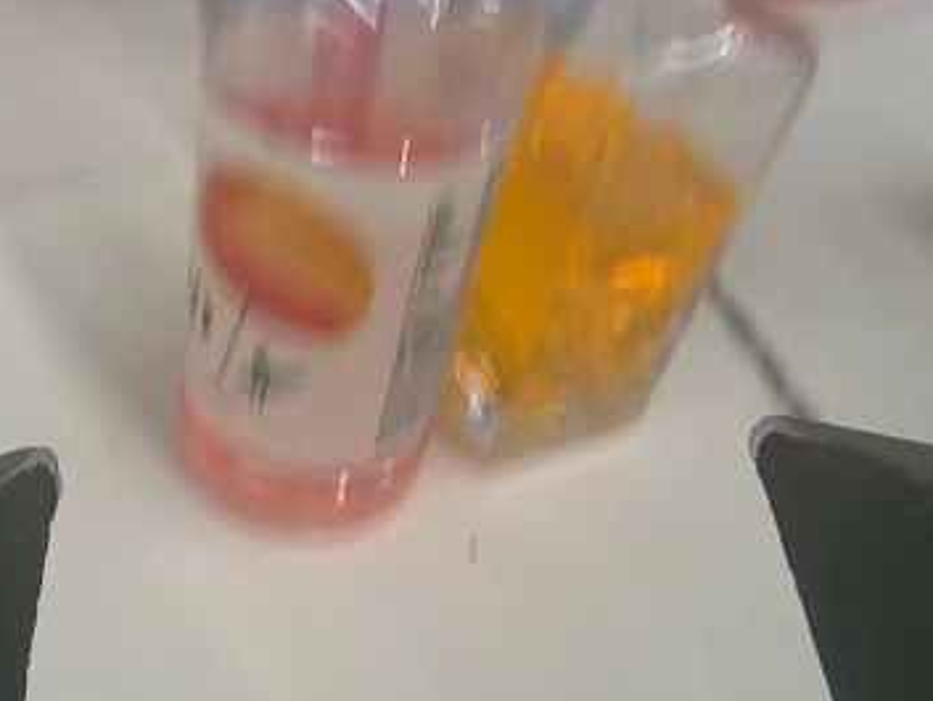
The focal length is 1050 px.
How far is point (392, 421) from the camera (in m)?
0.230
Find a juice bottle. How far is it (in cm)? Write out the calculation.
Position in the image: (329, 242)
Edges: (203, 118), (506, 140)
Span in the image = √((506 − 203)² + (140 − 118)²) = 304 px
True span ≈ 5.5 cm
Depth = focal length × true span / span in the image = 1050 × 5.5 / 304 = 19.0 cm
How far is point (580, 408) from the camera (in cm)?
26.6
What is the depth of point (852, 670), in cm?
8.5
